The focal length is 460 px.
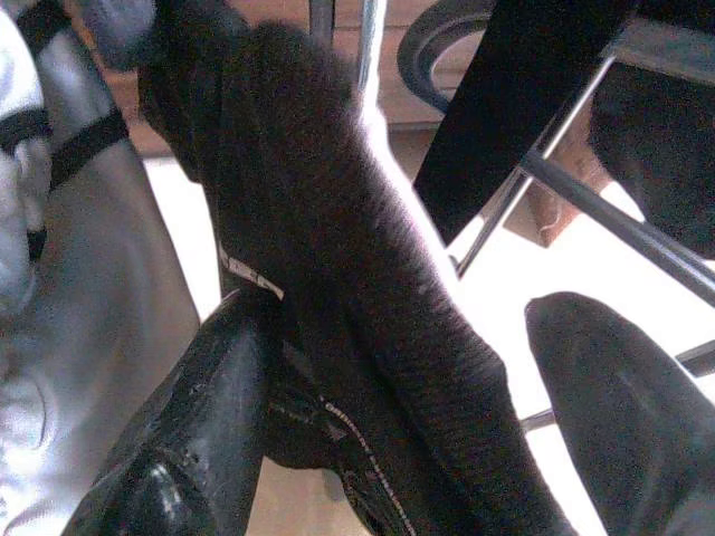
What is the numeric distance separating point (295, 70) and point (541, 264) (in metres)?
0.937

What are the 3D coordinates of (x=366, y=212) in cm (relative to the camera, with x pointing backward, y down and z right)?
(-6.7, -0.8, 0.1)

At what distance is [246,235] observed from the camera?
9.4 centimetres

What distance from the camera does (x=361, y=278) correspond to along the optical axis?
69mm

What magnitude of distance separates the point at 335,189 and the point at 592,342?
0.052 metres

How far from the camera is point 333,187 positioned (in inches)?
2.65

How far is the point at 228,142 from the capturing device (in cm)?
8.2

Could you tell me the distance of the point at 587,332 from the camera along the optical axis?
8.2 centimetres

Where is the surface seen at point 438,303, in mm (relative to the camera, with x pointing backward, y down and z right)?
(-68, 5, 12)

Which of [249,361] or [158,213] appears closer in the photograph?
[249,361]

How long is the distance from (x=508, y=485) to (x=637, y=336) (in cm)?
3.3

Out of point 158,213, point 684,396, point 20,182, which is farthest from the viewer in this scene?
point 158,213

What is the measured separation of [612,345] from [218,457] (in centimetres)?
6.4

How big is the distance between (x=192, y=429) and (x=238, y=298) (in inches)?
1.43

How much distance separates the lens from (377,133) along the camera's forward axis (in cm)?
6.7

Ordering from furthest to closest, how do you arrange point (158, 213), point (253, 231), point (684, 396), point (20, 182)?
1. point (158, 213)
2. point (20, 182)
3. point (253, 231)
4. point (684, 396)

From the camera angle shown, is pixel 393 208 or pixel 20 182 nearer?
pixel 393 208

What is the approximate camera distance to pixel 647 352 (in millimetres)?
72

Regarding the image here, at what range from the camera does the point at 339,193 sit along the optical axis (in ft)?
0.221

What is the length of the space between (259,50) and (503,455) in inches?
2.88

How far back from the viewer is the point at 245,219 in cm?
9.1

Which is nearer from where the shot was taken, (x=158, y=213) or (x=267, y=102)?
(x=267, y=102)

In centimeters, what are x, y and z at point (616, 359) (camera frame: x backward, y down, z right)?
(-7.3, 1.5, 4.1)
